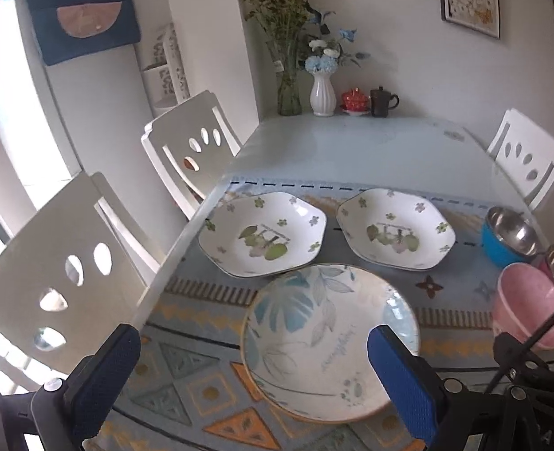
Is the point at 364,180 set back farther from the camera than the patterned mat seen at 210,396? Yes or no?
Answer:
Yes.
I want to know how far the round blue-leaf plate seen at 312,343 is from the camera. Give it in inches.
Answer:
11.2
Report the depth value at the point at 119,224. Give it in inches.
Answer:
16.9
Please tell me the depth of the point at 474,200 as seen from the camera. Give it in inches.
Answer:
19.0
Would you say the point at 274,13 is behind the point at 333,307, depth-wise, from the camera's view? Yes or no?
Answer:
Yes.
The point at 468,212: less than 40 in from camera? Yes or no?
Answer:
Yes.
